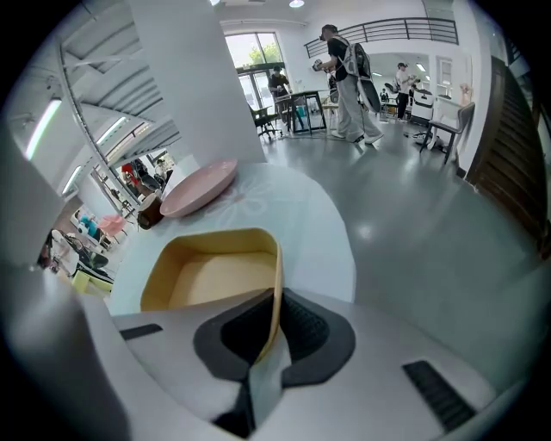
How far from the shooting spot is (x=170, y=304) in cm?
13.1

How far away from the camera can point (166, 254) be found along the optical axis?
0.464 feet

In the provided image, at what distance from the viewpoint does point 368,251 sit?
2.105 ft

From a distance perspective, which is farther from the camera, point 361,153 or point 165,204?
point 361,153

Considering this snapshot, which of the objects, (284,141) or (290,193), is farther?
(284,141)

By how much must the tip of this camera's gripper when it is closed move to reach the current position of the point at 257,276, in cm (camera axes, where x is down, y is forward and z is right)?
(0.6, 3.0, -1.4)

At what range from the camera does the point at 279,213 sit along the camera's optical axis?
210 mm

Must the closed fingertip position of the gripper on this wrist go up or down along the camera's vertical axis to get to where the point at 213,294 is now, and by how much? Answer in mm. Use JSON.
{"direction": "down", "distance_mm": 30}

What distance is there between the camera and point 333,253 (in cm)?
14.3

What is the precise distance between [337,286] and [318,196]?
0.478 ft

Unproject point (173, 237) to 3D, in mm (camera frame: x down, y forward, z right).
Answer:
(32, 248, -234)

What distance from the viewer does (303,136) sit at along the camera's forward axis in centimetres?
213.1

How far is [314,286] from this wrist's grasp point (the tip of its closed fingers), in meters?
0.051

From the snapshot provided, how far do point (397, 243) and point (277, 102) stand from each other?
3370mm

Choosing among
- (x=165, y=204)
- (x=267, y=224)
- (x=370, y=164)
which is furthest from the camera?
(x=370, y=164)

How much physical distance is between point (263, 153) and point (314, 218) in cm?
44.3

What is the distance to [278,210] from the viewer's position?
0.703ft

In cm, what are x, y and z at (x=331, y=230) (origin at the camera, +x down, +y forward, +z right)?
(1.0, 16.5, 7.3)

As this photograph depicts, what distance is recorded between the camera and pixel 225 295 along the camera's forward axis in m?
0.130

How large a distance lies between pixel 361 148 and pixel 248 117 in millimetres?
1709

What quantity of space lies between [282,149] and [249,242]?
6.922ft

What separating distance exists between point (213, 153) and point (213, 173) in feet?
0.303

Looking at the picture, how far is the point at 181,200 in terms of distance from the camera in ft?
1.107

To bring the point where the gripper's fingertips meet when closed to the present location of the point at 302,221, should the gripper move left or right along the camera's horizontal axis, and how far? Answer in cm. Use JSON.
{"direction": "right", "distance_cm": 4.4}

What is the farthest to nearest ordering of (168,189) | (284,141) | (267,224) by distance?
1. (284,141)
2. (168,189)
3. (267,224)

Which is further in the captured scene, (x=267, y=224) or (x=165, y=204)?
(x=165, y=204)

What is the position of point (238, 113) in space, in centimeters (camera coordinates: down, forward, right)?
(-38.6, 36.7, -13.8)
